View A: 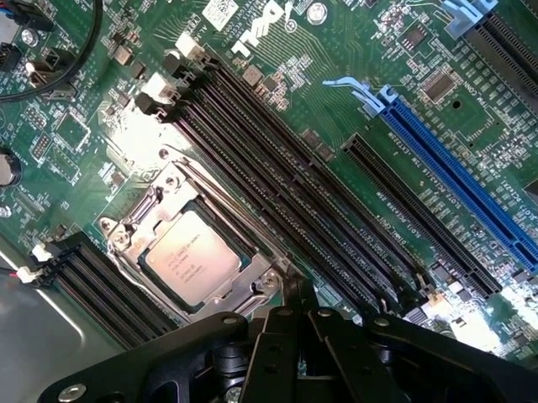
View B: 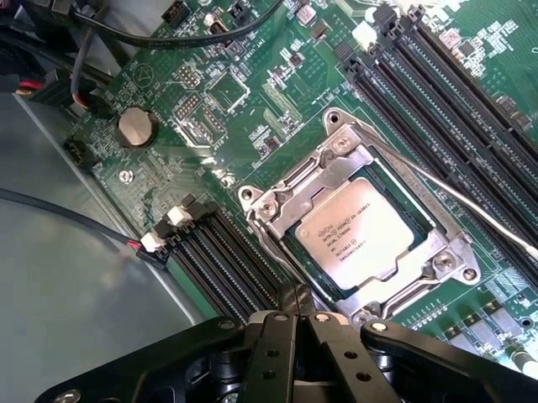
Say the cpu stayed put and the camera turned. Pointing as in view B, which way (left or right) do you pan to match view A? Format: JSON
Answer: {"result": "right"}
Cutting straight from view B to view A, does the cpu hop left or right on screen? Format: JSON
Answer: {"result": "left"}
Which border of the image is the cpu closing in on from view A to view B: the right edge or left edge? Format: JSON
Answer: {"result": "right edge"}
